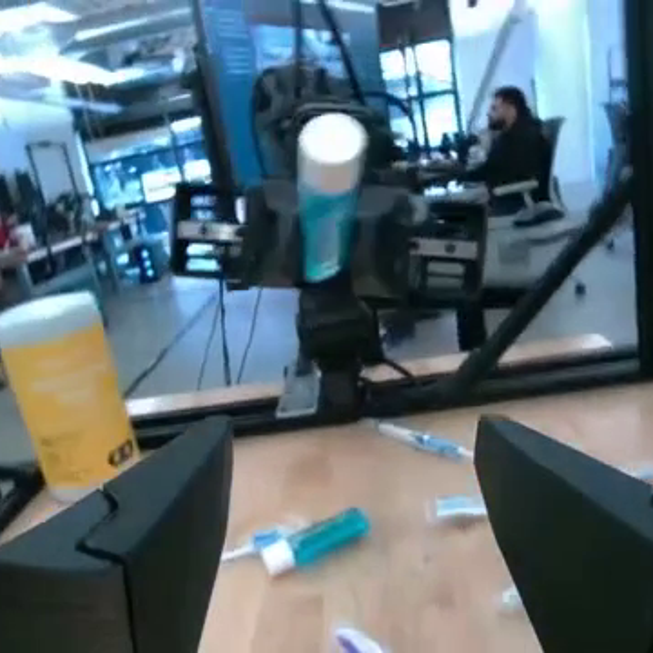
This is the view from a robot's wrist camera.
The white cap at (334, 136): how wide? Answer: 2.3 centimeters
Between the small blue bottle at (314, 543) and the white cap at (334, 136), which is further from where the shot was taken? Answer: the small blue bottle
